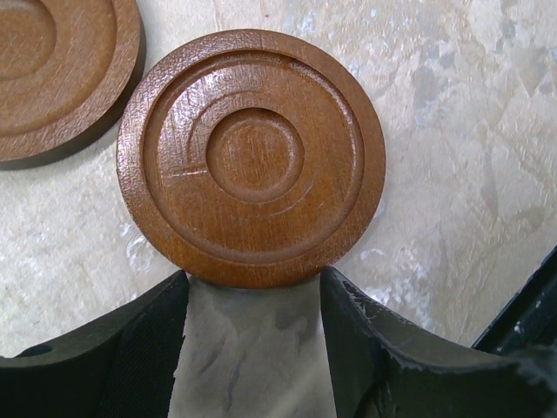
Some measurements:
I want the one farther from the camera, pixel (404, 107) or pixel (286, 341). pixel (404, 107)
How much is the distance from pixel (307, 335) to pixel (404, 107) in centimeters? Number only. 11.2
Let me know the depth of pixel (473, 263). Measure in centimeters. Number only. 16.6
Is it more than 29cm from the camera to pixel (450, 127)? No
